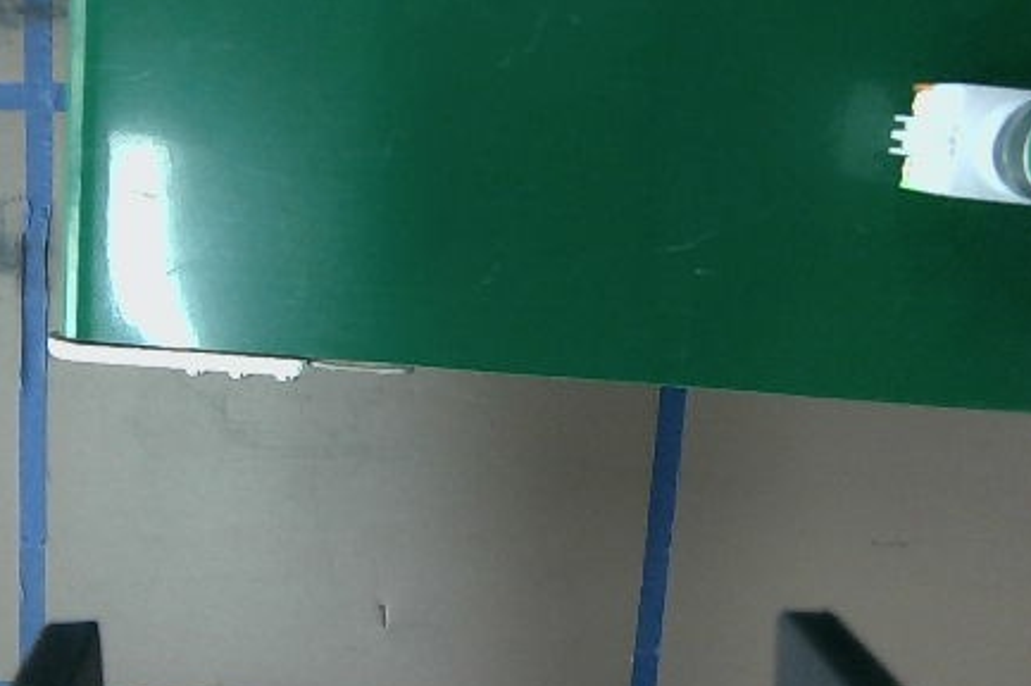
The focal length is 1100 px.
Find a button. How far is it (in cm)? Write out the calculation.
Location: (1005, 144)
Edges: (991, 200), (1002, 89)
Span in pixels = √((1002 − 991)² + (200 − 89)²) = 112 px
Real span ≈ 3.0 cm
Depth = focal length × real span ÷ span in pixels = 1100 × 3.0 ÷ 112 = 29.5 cm
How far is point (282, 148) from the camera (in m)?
0.33
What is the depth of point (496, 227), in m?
0.33
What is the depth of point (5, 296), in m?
0.41
